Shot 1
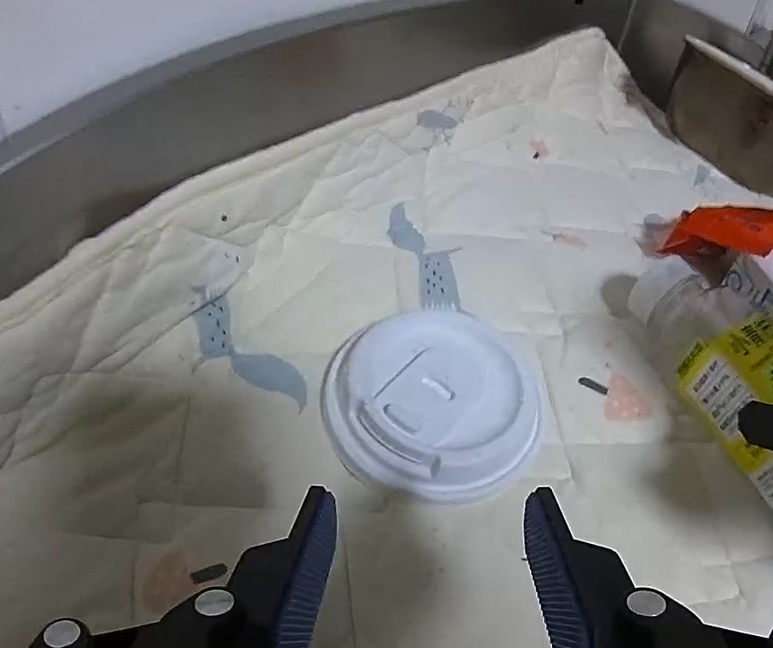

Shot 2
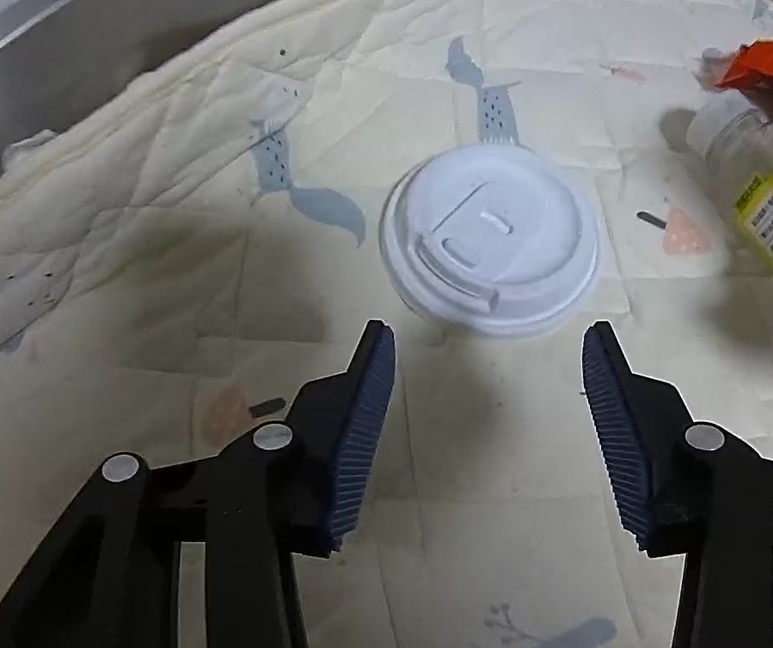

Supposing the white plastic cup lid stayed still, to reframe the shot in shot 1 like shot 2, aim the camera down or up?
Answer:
down
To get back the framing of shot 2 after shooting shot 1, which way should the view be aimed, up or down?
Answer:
down
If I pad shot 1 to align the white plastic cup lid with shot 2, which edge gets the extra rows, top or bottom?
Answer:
bottom
